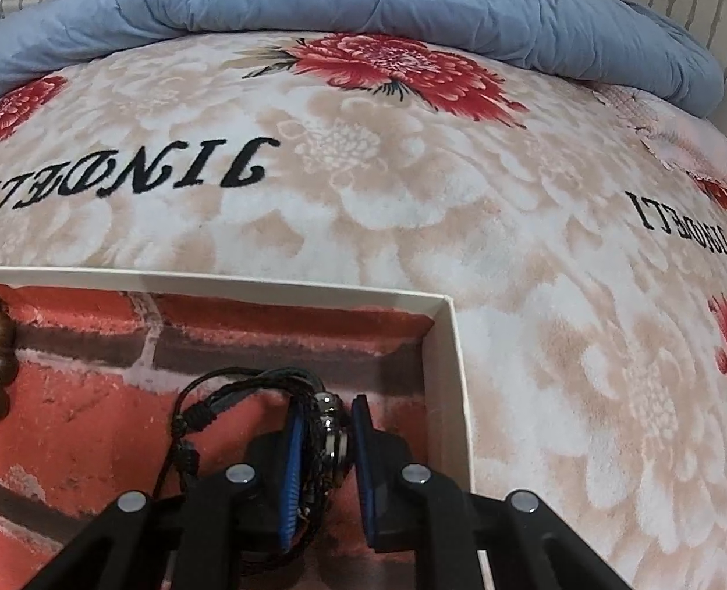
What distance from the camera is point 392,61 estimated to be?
1.132 feet

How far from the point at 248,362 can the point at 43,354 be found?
104 millimetres

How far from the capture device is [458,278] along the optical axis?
170mm

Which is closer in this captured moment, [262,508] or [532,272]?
[262,508]

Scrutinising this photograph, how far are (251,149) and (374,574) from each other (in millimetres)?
241

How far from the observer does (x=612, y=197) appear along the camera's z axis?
0.255 metres

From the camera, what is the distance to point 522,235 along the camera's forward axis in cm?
19.1

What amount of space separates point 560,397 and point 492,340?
42mm

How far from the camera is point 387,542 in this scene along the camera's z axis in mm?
61

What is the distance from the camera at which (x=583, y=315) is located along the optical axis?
167 millimetres

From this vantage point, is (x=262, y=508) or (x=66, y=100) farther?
(x=66, y=100)

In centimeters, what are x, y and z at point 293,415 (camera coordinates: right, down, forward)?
(-2.1, 3.7, 10.4)

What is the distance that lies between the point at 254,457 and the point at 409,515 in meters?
0.040

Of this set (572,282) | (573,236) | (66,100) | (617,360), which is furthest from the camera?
(66,100)

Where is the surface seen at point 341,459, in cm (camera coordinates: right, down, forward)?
(-0.6, 5.1, 10.4)

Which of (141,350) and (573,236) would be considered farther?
(573,236)

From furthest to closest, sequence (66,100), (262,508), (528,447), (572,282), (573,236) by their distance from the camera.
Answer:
(66,100)
(573,236)
(572,282)
(528,447)
(262,508)

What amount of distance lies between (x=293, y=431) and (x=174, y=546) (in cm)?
4.6

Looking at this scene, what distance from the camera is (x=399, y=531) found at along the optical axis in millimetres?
62

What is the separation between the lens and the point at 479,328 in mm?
156

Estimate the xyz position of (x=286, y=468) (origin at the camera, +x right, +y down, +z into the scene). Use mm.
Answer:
(-17, 40, 75)

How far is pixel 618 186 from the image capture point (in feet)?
0.895

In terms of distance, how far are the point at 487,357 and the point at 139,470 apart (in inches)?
5.86
